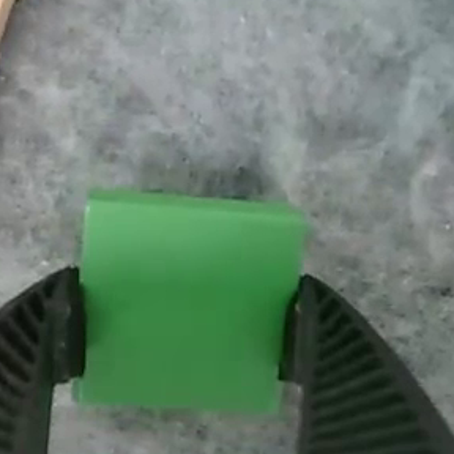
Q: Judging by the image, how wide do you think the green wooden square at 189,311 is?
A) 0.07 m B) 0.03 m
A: B
